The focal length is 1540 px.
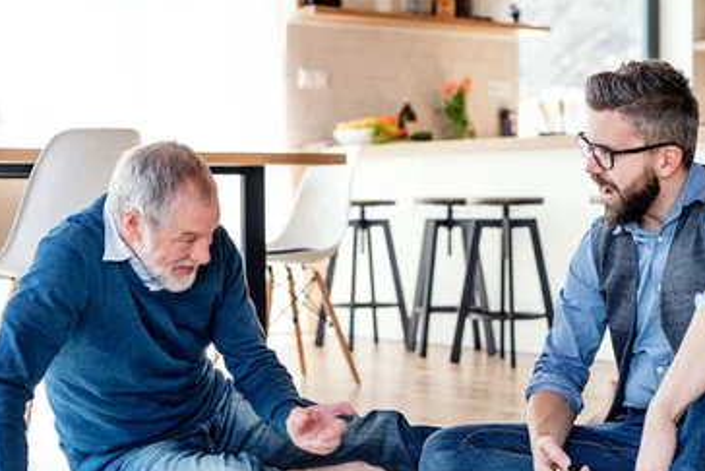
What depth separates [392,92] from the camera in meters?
7.78

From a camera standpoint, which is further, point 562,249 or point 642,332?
point 562,249

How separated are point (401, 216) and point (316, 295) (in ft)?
1.97

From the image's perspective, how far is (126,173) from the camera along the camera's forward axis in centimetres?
259

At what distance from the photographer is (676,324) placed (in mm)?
2560

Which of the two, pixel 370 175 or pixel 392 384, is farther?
pixel 370 175

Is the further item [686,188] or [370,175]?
[370,175]

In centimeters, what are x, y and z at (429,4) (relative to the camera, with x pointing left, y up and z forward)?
(-38, 115, 773)

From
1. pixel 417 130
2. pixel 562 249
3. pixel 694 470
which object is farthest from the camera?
pixel 417 130

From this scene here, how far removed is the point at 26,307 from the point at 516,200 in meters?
3.67

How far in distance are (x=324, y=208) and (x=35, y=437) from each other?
1766 mm

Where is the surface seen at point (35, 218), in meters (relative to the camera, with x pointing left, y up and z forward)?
(0.88, 0.05, 4.33)

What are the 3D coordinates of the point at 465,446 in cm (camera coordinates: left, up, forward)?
(-21, -38, 280)

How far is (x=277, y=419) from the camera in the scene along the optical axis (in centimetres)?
273

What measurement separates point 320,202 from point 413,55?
2.37 metres

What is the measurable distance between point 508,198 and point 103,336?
3465 millimetres

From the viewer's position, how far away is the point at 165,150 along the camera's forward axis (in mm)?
2577

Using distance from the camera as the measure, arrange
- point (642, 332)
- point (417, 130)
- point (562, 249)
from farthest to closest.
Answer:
point (417, 130)
point (562, 249)
point (642, 332)

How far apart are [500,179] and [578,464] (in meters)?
3.80

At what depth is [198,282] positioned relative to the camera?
278cm

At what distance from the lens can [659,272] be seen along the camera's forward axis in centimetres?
261

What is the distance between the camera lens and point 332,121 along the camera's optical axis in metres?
7.52

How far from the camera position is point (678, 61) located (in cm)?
903
